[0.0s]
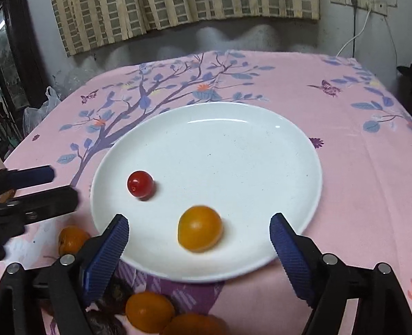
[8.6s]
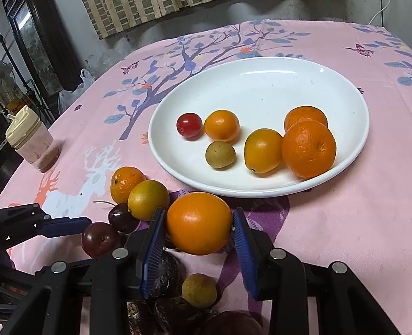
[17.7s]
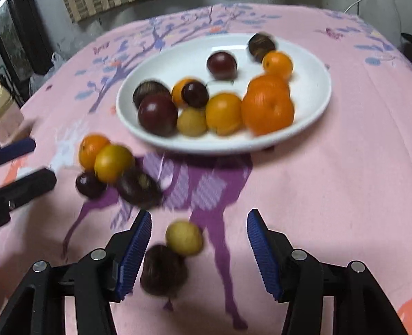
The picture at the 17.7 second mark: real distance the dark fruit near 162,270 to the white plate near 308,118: 0.155 m
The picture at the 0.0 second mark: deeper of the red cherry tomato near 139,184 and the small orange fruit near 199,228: the red cherry tomato
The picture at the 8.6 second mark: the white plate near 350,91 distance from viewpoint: 0.199 m
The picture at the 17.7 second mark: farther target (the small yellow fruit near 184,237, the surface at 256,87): the surface at 256,87
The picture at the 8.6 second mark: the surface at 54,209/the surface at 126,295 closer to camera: the surface at 126,295
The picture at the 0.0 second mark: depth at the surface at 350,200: 0.185 m
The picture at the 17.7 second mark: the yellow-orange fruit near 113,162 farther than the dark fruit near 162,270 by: 0.054 m
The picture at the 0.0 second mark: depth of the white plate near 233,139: 0.283 m
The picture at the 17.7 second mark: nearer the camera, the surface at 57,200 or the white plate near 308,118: the white plate near 308,118
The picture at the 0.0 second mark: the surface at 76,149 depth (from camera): 0.344 m
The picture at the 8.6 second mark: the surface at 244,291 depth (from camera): 0.133 m
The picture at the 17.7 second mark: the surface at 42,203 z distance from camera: 0.196 m
